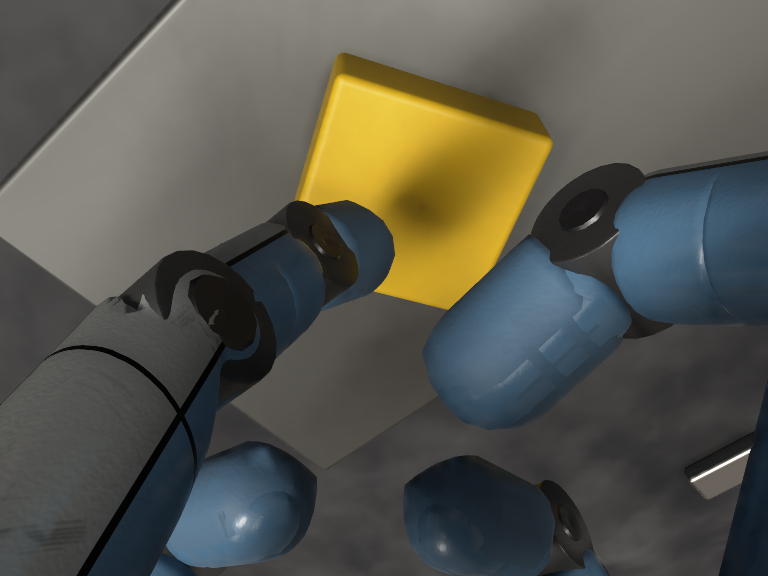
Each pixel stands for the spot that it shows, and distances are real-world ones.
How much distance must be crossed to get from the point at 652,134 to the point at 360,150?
74 mm

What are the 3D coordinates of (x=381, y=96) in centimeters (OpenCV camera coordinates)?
(-0.1, -4.0, 15.1)

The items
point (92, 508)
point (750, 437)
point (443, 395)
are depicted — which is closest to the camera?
point (92, 508)

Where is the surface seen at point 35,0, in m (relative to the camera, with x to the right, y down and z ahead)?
(-0.090, -0.074, 0.189)

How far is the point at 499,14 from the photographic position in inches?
6.32

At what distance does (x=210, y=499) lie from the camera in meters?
0.110

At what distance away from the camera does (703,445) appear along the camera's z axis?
293 mm

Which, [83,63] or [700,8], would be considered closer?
[700,8]

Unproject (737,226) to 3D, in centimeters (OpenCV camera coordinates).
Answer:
(3.4, -0.6, 7.1)

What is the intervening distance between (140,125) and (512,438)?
0.185 m

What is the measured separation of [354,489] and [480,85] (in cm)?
18.7

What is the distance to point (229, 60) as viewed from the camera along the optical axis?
16.4 centimetres

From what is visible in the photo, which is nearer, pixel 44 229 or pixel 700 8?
pixel 700 8

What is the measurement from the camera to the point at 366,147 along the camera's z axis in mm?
158

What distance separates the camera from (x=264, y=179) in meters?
0.180

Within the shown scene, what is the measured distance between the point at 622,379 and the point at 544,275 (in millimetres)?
200

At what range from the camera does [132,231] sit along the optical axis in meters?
0.187

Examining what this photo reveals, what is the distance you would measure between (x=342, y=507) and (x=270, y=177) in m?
0.174

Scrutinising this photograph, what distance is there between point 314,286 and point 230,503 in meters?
0.035

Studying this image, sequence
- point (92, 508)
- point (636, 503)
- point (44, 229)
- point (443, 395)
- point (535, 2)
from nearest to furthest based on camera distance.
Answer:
point (92, 508) < point (443, 395) < point (535, 2) < point (44, 229) < point (636, 503)

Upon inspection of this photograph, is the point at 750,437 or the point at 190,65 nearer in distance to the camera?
the point at 190,65

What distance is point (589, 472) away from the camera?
0.983 feet

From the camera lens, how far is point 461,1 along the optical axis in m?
0.159
